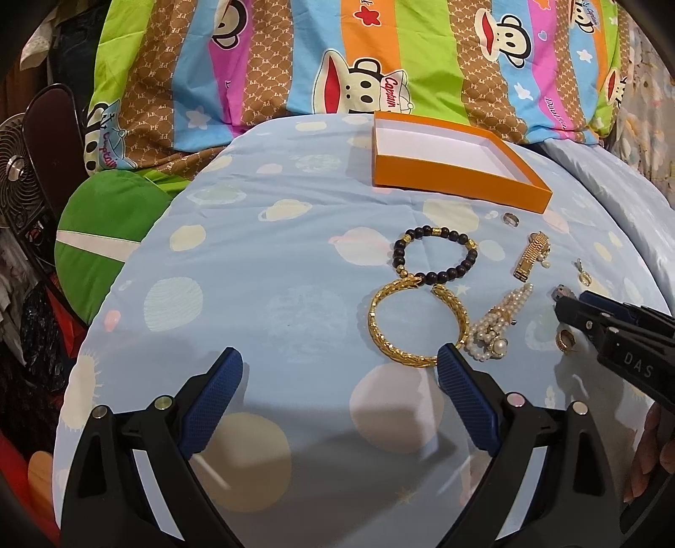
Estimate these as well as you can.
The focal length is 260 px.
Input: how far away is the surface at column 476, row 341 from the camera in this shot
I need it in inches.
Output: about 5.1 in
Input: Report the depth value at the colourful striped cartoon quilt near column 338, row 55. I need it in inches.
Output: about 15.3 in
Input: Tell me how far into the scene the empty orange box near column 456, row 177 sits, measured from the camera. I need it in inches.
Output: about 8.8 in
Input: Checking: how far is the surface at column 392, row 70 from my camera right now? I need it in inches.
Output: about 16.9 in
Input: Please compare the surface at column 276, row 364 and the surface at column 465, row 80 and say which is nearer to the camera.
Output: the surface at column 276, row 364
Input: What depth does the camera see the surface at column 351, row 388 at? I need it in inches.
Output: about 4.7 in
